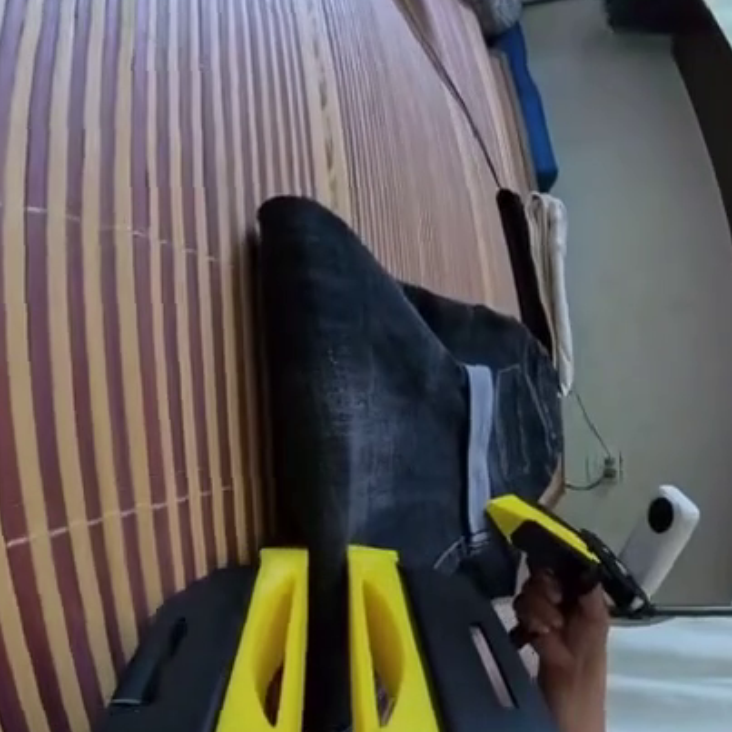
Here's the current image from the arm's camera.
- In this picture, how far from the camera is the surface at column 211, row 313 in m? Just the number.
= 0.24
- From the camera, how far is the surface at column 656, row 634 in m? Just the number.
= 1.03
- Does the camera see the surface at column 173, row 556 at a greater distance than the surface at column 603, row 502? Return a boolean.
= False
